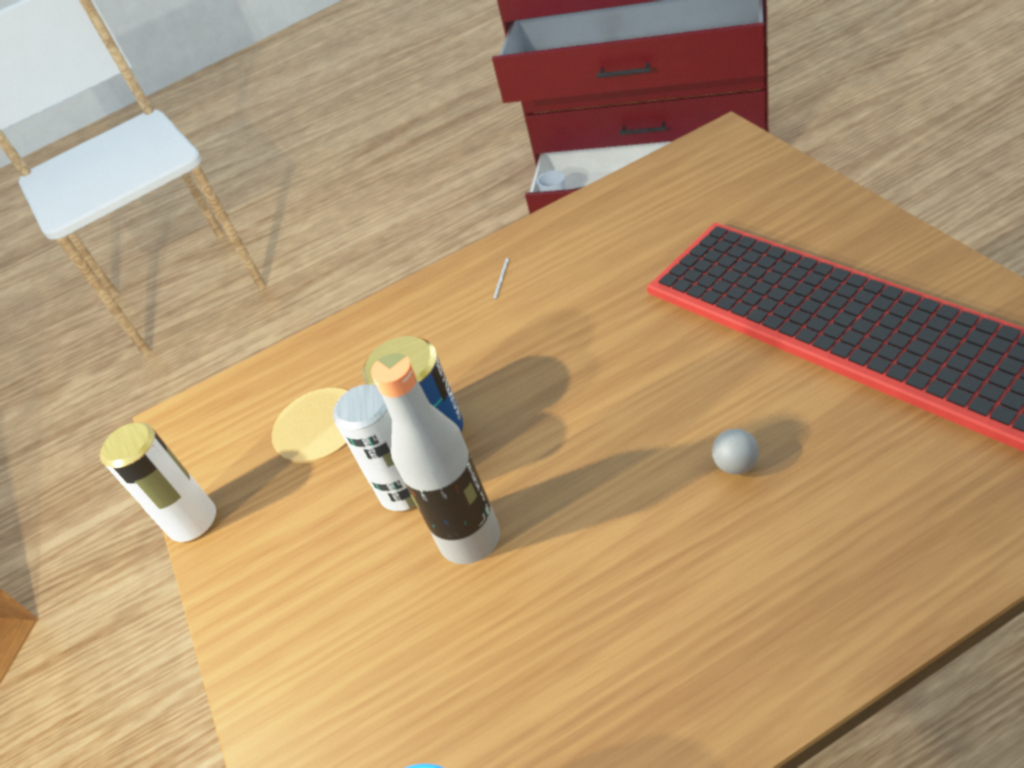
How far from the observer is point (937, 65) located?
8.640 feet

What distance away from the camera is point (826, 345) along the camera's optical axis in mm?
855

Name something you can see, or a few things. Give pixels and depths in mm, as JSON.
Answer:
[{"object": "coaster", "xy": [309, 428], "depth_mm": 956}, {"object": "keyboard", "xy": [857, 327], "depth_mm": 862}]

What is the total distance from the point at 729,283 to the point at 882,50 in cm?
224.7

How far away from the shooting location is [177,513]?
0.855 meters

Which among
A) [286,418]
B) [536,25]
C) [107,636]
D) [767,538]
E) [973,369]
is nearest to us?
[767,538]

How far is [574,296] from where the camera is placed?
1013mm

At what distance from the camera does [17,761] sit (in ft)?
5.642

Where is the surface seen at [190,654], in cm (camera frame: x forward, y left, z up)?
(179.9, 66.4, -55.8)

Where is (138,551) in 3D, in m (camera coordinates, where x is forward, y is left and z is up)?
(2.023, 0.867, -0.389)

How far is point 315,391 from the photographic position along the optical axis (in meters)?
0.995

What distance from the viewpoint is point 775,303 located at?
2.984ft

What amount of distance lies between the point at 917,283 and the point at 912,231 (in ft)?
0.281

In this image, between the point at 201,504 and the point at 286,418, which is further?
the point at 286,418

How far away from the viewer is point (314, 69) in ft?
11.828

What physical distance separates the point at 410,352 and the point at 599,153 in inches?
74.51

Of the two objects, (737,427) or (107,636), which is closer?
(737,427)

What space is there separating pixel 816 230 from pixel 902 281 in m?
0.124
